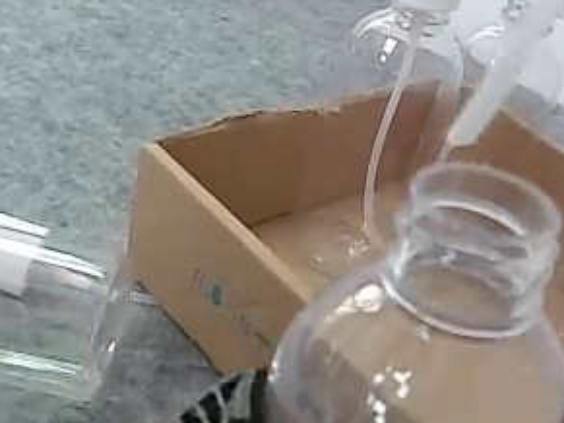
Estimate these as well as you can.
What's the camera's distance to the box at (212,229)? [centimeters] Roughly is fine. I'd estimate 26 cm.
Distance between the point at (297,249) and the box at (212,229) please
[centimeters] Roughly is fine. Looks like 8 cm.
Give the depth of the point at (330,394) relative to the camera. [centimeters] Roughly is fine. Close to 12 cm.
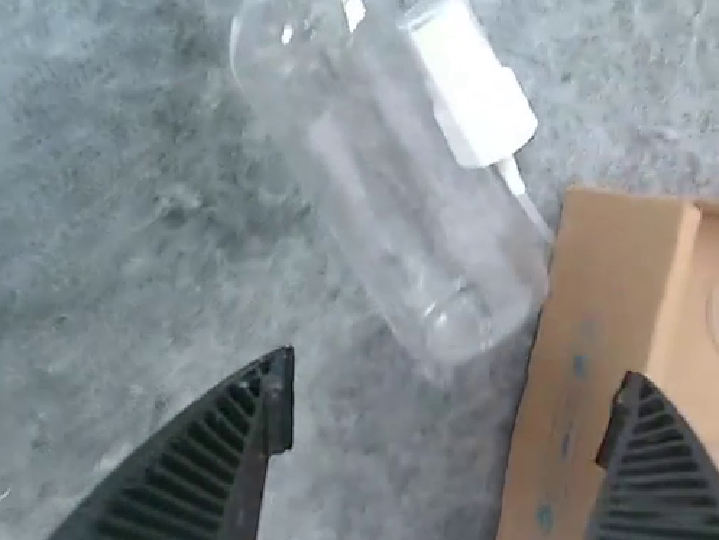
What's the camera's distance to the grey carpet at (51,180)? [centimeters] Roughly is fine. I'd estimate 17 cm.
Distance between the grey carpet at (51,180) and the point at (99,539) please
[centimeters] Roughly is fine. Looks like 11 cm.
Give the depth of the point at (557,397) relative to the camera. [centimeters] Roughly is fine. Close to 19 cm.
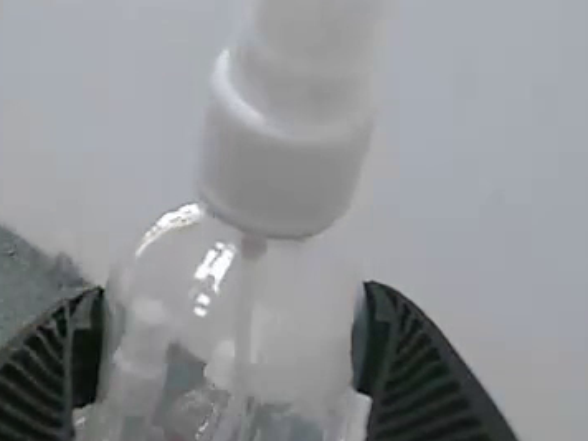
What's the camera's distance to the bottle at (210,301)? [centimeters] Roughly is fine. I'd estimate 11 cm.
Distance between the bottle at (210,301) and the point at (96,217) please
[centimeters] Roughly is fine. Looks like 47 cm.
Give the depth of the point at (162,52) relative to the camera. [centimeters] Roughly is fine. Close to 52 cm.
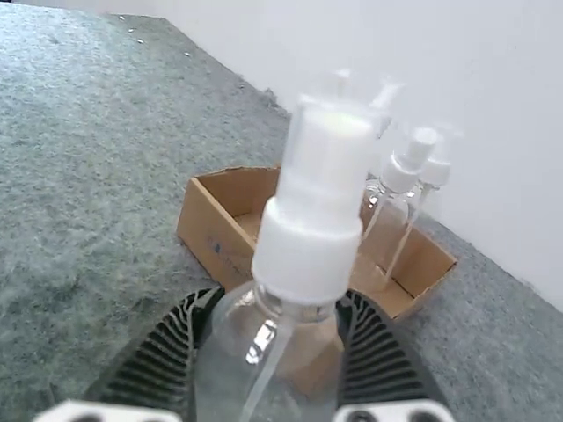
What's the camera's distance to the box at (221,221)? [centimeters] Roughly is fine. I'd estimate 26 cm.
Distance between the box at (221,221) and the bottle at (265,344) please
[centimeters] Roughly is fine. Looks like 16 cm.
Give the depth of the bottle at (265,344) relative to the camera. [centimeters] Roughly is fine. Close to 10 cm.
